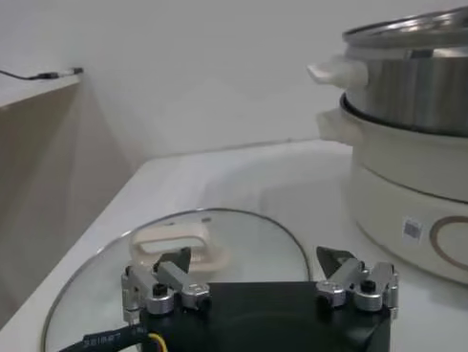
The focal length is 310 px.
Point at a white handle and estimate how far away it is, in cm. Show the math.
Position in the image: (342, 73)
Edge pixels: (308, 72), (367, 72)
Size in pixels = 367 - 308 = 59 px
Actual size ≈ 5.7 cm
Depth = focal length · actual size / size in pixels = 310 · 5.7 / 59 = 29.9 cm
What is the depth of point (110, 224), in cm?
49.1
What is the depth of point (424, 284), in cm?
29.4
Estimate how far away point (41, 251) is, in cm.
86.7
